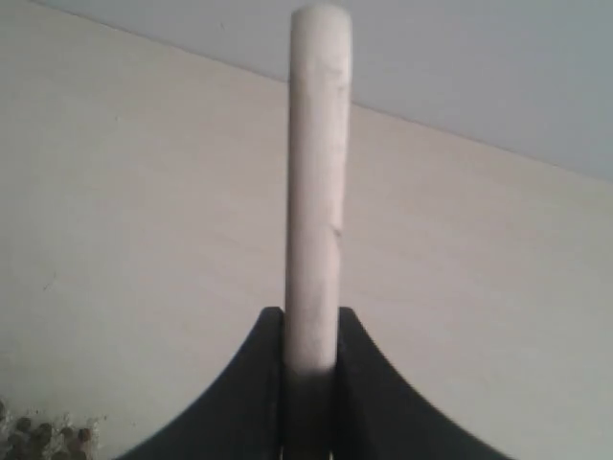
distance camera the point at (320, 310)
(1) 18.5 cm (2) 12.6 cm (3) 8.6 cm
(3) 8.6 cm
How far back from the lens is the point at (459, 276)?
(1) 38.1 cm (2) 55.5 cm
(1) 38.1 cm
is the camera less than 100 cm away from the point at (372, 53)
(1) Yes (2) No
(1) Yes
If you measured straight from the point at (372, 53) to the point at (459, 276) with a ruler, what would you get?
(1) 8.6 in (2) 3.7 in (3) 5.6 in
(1) 8.6 in
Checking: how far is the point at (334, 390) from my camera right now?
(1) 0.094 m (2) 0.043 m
(1) 0.094 m
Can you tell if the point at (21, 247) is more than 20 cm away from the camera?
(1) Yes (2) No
(1) Yes
